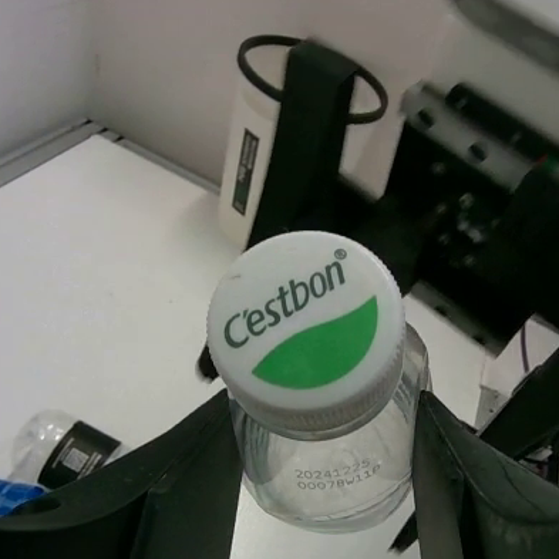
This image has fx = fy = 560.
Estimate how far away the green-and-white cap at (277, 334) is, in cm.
8.9
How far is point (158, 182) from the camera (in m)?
0.844
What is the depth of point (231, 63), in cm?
83.8
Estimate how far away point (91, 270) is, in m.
0.684
